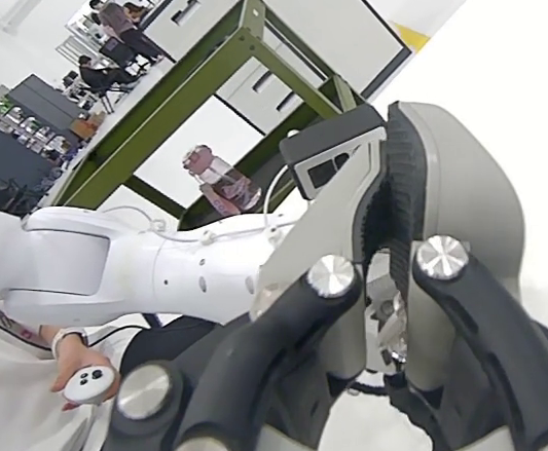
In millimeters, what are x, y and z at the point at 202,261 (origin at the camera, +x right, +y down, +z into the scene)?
(-63, 30, 480)

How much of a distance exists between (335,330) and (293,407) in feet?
0.04

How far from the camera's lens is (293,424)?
88 millimetres

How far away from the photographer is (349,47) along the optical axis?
7.065ft

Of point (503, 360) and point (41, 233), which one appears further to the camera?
point (41, 233)

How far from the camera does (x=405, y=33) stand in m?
2.41

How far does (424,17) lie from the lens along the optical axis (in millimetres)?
2349

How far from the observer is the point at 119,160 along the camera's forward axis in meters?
1.12

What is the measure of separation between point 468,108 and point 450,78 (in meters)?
0.09

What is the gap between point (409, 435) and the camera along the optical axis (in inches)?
16.14

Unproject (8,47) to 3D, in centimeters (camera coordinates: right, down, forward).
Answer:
(-364.9, -247.0, 744.6)

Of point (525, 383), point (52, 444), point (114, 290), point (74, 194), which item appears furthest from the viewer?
point (74, 194)

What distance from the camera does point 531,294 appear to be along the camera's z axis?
369 mm

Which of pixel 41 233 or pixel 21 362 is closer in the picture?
pixel 41 233

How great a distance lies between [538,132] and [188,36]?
179.5 cm

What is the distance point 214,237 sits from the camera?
19.14 inches

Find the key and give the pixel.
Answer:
(388, 327)

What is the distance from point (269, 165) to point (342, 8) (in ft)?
3.44
